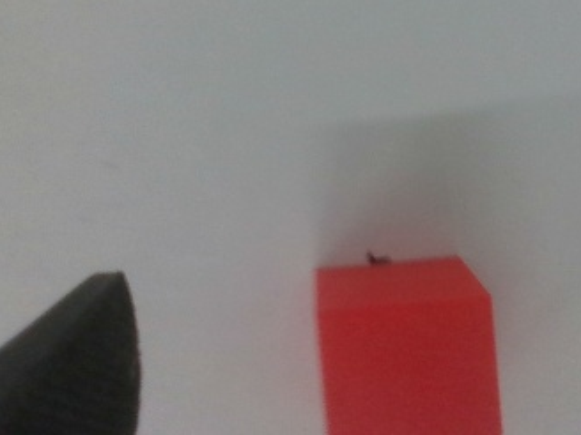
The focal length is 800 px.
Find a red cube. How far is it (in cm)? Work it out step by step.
Location: (406, 326)
Opposite edges: (321, 357), (492, 344)
Size in pixels = √((492 − 321)² + (357 − 344)²) = 171 px
True size ≈ 4.5 cm
Distance from the camera = focal length × true size ÷ size in pixels = 800 × 4.5 ÷ 171 = 21.1 cm
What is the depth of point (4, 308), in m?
0.237
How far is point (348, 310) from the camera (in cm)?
21.0
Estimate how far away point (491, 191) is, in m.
0.246
